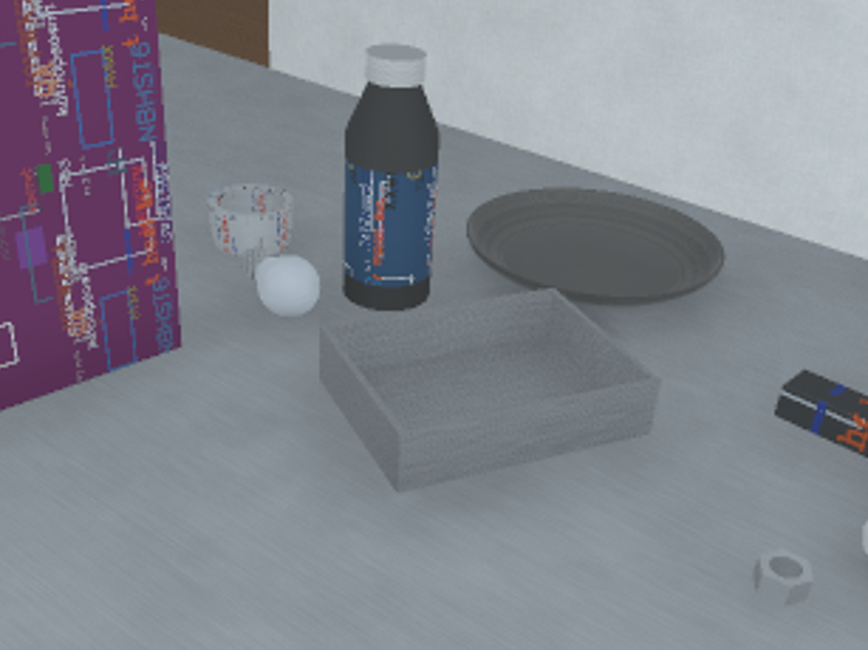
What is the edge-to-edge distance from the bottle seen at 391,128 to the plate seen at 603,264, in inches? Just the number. 1.1
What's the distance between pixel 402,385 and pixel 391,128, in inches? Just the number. 5.1
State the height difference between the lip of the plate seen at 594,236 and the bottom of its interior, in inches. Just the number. 0.7
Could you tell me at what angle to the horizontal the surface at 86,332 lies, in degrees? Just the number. 90
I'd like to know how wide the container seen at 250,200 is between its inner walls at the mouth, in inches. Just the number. 1.6
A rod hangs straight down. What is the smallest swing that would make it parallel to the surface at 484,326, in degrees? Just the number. 0
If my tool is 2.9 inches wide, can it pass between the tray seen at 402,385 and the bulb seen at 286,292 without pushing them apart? no
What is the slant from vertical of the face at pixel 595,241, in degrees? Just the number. 89
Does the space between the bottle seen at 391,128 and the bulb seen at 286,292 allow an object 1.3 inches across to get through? no
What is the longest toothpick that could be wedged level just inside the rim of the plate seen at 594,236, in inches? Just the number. 5.9
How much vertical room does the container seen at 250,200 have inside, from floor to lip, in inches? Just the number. 0.8
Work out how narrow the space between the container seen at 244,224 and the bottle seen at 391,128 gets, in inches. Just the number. 2.0
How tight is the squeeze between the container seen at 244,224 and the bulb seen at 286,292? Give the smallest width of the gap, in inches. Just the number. 1.3
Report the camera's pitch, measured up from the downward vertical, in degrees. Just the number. 61
